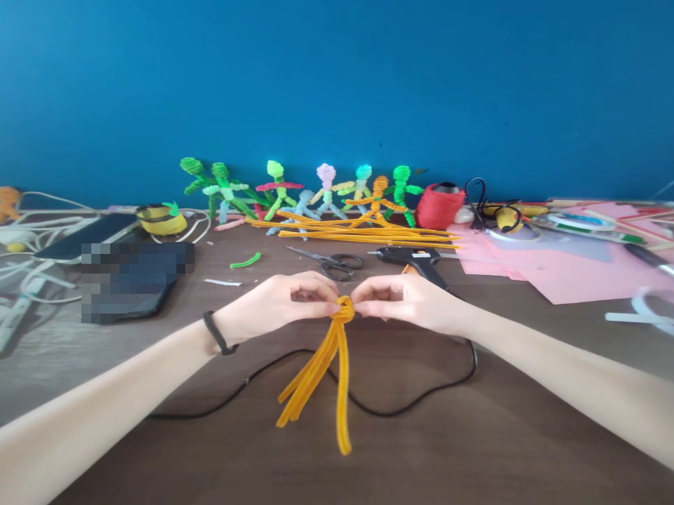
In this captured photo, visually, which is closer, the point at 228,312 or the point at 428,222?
the point at 228,312

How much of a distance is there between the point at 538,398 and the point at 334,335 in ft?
0.659

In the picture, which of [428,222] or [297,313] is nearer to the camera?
[297,313]

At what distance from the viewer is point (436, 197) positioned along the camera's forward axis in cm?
35.7

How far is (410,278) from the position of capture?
0.693ft

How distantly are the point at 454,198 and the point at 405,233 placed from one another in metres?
0.102

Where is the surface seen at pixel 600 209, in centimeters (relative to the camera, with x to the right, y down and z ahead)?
(49.3, -10.7, 41.4)

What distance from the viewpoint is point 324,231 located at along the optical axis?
38.0 centimetres

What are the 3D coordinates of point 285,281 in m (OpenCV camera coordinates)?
(-0.048, 0.037, 0.209)

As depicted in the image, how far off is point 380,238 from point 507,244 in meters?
0.207

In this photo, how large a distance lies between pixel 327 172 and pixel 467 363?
384 millimetres

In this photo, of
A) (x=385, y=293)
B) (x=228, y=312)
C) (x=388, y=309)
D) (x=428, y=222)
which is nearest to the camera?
(x=228, y=312)

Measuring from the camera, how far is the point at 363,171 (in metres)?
0.378

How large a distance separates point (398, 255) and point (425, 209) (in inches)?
5.34

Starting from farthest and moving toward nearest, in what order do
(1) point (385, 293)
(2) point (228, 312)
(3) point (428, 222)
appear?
(3) point (428, 222) → (1) point (385, 293) → (2) point (228, 312)

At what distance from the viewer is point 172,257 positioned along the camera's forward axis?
0.322 m

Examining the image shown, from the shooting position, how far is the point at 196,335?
0.169m

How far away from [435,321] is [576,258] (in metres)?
0.315

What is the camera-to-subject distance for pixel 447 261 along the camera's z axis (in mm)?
342

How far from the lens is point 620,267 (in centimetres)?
31.5

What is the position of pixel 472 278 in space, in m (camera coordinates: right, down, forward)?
(0.191, 0.049, 0.313)

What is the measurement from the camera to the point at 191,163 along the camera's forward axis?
363mm
